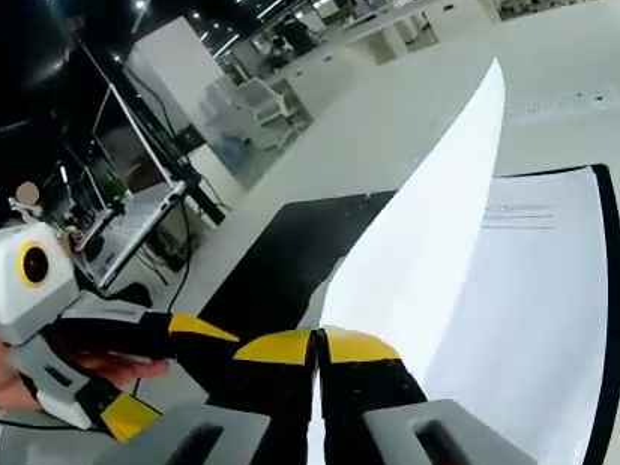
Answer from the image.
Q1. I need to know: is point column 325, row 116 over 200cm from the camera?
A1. no

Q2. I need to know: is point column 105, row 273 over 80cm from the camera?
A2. no

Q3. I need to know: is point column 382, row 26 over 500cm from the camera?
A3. no

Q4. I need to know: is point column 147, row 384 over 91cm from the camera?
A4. no

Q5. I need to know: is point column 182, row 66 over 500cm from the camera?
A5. no

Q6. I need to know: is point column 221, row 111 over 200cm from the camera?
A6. yes

